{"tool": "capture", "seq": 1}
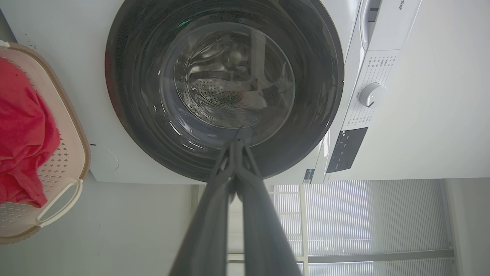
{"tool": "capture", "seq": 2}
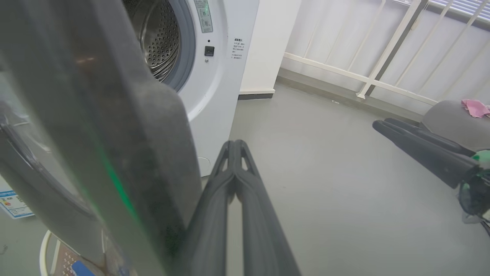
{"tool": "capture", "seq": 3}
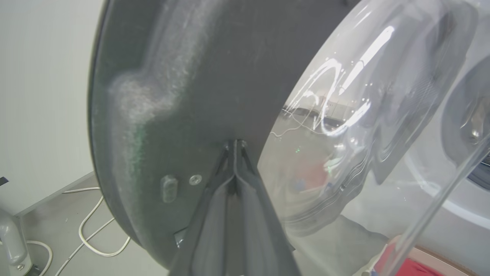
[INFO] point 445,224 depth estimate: 40.6 centimetres
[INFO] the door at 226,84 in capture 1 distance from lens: 45.9 centimetres
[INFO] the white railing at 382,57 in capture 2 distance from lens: 154.0 centimetres
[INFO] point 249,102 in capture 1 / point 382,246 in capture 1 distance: 225.3 centimetres
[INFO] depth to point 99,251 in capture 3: 55.4 centimetres
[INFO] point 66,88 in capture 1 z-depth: 42.5 centimetres
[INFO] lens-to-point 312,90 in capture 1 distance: 39.5 centimetres
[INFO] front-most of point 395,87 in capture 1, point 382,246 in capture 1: Point 395,87 in capture 1
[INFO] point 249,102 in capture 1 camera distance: 47.6 centimetres
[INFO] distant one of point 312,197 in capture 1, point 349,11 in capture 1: Point 312,197 in capture 1
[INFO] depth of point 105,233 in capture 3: 60.1 centimetres
